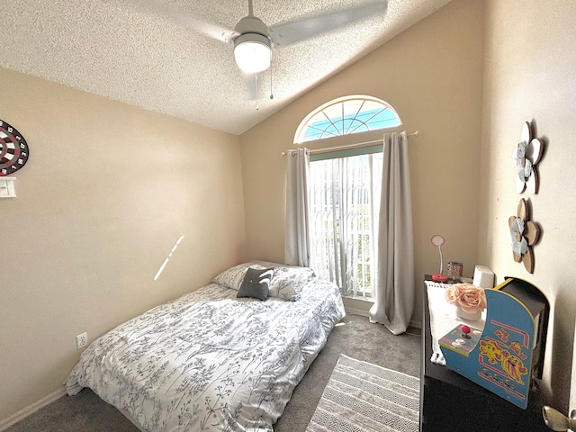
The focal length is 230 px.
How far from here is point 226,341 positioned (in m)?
1.65

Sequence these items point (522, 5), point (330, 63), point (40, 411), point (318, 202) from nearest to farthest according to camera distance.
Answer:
point (522, 5)
point (40, 411)
point (330, 63)
point (318, 202)

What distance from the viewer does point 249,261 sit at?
3.47 m

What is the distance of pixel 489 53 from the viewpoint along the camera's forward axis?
71.7 inches

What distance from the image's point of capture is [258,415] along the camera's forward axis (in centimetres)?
129

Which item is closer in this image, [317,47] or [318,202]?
[317,47]

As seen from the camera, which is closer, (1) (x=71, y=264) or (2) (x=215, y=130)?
(1) (x=71, y=264)

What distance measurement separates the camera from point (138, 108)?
220 centimetres

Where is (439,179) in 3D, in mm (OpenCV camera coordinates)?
(1501, -361, 2229)

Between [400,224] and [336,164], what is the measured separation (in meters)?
0.99

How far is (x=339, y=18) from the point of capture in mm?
1467

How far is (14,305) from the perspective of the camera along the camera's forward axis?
1.54 metres

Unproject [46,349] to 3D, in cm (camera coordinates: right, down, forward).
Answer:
(-179, 99, 167)

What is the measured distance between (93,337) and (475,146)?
3.75 m

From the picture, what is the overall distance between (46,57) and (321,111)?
96.1 inches

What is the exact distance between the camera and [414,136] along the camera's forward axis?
229 centimetres

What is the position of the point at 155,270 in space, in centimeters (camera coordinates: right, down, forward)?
(-138, 57, 234)

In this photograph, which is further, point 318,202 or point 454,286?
point 318,202

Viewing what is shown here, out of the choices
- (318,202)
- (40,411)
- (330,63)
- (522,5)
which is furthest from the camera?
(318,202)

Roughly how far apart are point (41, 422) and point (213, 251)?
185 cm

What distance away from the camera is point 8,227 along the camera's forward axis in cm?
151

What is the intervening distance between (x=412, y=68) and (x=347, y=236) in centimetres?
186

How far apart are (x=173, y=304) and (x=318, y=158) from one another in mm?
2277
